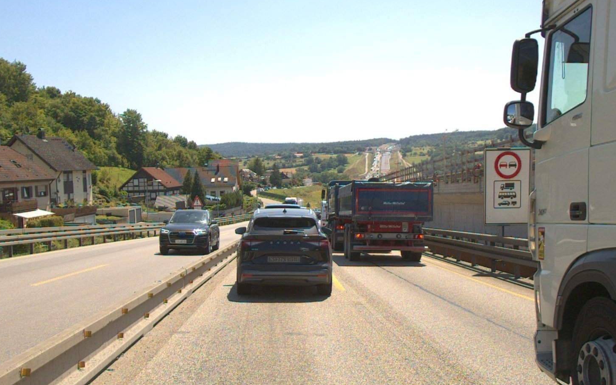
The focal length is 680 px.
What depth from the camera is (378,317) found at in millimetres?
10135

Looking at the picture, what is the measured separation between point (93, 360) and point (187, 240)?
19662mm

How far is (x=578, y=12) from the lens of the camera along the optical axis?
512 centimetres

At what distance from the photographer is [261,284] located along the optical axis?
12.3 meters

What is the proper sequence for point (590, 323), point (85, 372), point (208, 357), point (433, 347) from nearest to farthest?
point (590, 323) → point (85, 372) → point (208, 357) → point (433, 347)

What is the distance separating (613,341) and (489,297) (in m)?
8.33

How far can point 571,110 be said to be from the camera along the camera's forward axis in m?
5.21

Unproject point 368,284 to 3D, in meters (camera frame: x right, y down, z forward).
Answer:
(1.31, 1.92, 14.86)

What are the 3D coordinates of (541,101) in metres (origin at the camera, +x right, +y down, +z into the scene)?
(1.69, -0.63, 5.01)

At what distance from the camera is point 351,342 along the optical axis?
818 cm

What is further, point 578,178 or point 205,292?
point 205,292

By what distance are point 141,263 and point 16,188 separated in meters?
59.4

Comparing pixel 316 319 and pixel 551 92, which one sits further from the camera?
pixel 316 319

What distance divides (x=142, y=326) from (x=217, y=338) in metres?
0.95

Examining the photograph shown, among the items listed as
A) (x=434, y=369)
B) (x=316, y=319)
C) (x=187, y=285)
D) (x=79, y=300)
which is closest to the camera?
(x=434, y=369)

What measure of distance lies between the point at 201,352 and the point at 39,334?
2.48 meters

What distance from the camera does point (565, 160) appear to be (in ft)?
17.0

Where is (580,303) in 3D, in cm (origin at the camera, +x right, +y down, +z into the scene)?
(190, 74, 481)

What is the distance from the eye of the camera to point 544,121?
5.16 metres

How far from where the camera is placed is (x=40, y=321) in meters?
9.63

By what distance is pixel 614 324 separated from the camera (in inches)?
174

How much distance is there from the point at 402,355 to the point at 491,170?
12.2m

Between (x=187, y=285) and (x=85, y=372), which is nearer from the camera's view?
(x=85, y=372)
